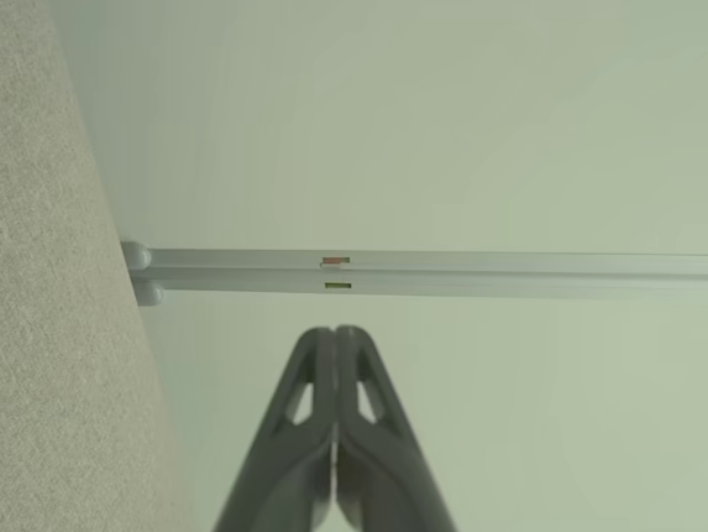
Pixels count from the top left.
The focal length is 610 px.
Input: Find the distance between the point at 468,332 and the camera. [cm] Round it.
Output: Approximately 69cm
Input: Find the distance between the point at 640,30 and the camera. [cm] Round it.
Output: Approximately 50cm
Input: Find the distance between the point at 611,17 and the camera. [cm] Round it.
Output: Approximately 50cm
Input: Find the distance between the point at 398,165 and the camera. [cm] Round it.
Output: Approximately 58cm
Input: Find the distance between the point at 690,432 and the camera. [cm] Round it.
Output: Approximately 70cm
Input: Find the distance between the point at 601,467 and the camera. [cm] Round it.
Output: Approximately 74cm
